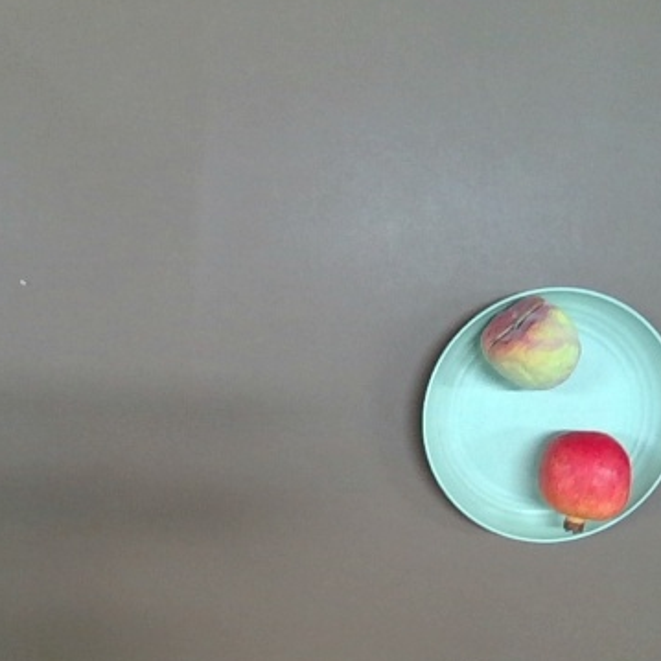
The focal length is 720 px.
Q: Is the red round fruit more than 0.12 metres wide, edge to edge? Reply YES or NO.
A: NO
